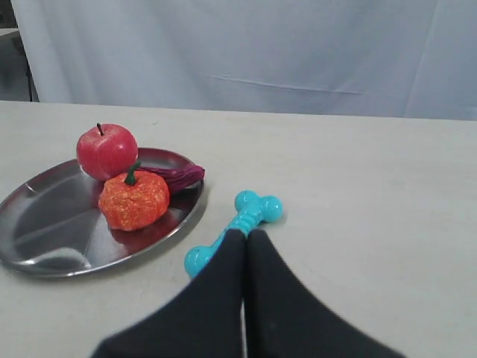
If the red apple slid into the turquoise bone, which way would the turquoise bone get knocked from the camera's view, left or right?
Answer: Right
If the image is given a quarter turn clockwise, would the turquoise bone end up below or above the orange pumpkin?
Answer: Below
To slide the red apple toward the centre of the photo, which side of it should I push, left or right?
Answer: Left
If y counts upward from the bottom of the image, does min(y of the turquoise bone, y of the red apple) equal the y of the turquoise bone?
Answer: Yes
Suppose a half-photo thumbnail must include the orange pumpkin. Which half, right or left, should it show?
Answer: Left
